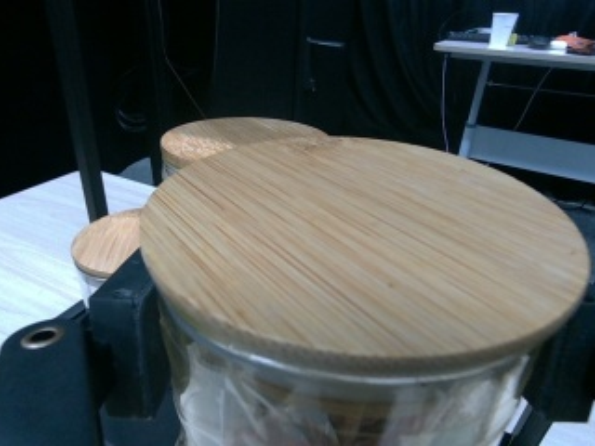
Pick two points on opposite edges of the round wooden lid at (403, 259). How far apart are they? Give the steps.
Actual size ≈ 7.1 cm
Endpoints: (142, 236), (588, 276)
Size in pixels = √((588 - 142)² + (276 - 236)²) = 448 px
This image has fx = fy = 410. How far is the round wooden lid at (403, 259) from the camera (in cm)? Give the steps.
Depth = focal length · actual size / size in pixels = 410 · 7.1 / 448 = 6.5 cm
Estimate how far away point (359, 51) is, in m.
1.916
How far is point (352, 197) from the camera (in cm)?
7.9
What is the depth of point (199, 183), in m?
0.083
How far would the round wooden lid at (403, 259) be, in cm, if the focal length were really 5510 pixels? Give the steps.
Depth = focal length · actual size / size in pixels = 5510 · 7.1 / 448 = 87.3 cm
